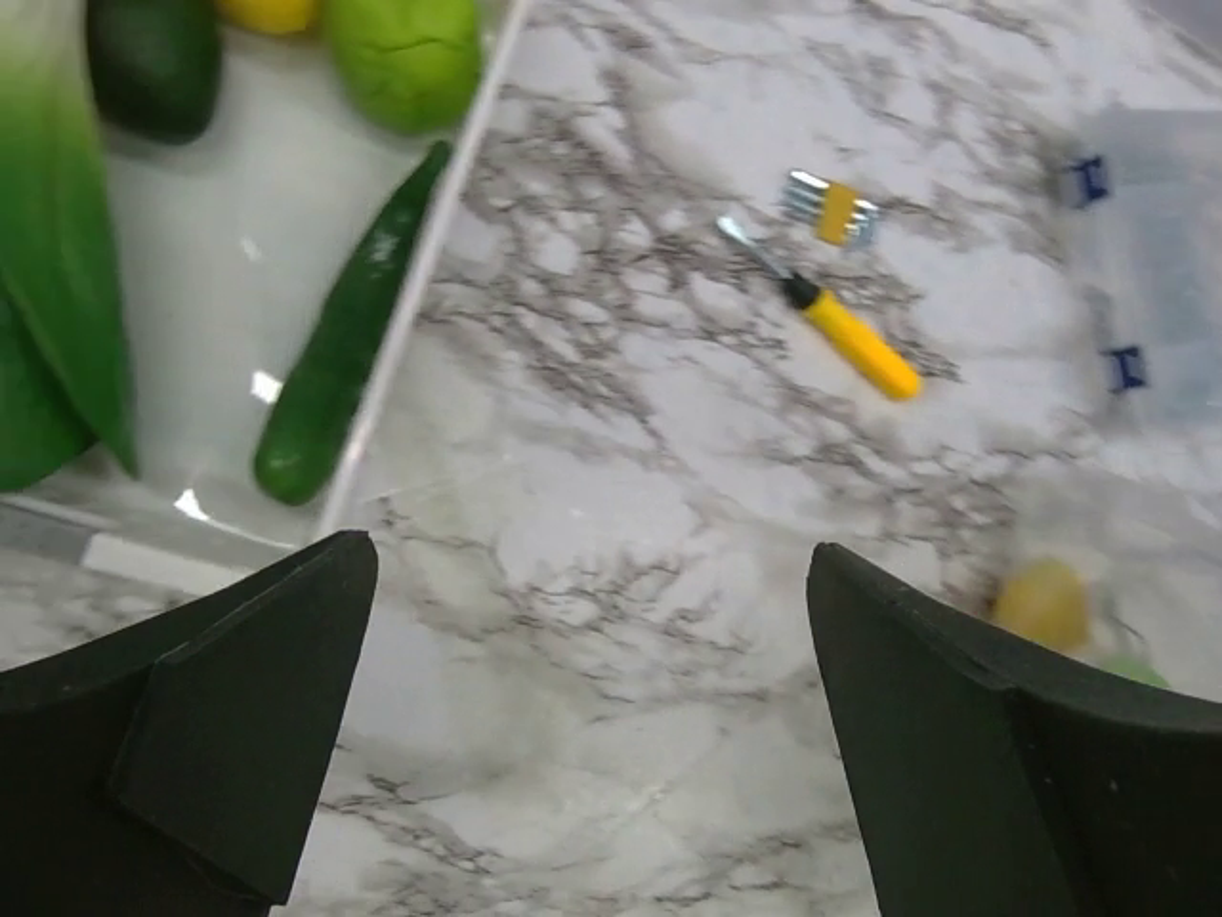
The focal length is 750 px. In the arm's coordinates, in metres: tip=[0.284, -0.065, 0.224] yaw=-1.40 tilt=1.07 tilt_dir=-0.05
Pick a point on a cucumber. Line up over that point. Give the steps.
Cucumber: pixel (312, 415)
Spot straight below the gripper: (435, 573)
Offset right in the image ≈ -0.055 m
Offset up in the image ≈ 0.059 m
Image right, in the arm's axes = (cos(yaw), sin(yaw)) = (cos(-1.40), sin(-1.40)) = (0.170, -0.985)
Image up, in the arm's axes = (-sin(yaw), cos(yaw)) = (0.985, 0.170)
Move = offset right × image right + offset up × image up = -0.055 × (0.170, -0.985) + 0.059 × (0.985, 0.170) = (0.049, 0.064) m
Target = tip + move = (0.284, -0.065) + (0.049, 0.064) = (0.333, -0.001) m
Distance to move = √(0.049² + 0.064²) = 0.081 m
Lined up before moving (within 0.02 m)? 0.081 ≥ 0.02, so no
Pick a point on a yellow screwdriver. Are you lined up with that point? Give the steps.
Yellow screwdriver: pixel (850, 335)
Spot straight below the gripper: (435, 573)
Offset right in the image ≈ 0.213 m
Offset up in the image ≈ 0.130 m
Image right, in the arm's axes = (cos(yaw), sin(yaw)) = (cos(-1.40), sin(-1.40)) = (0.170, -0.985)
Image up, in the arm's axes = (-sin(yaw), cos(yaw)) = (0.985, 0.170)
Move = offset right × image right + offset up × image up = 0.213 × (0.170, -0.985) + 0.130 × (0.985, 0.170) = (0.164, -0.188) m
Target = tip + move = (0.284, -0.065) + (0.164, -0.188) = (0.448, -0.253) m
Distance to move = √(0.164² + (-0.188)²) = 0.249 m
Lined up (within 0.02 m)? 0.249 ≥ 0.02, so no
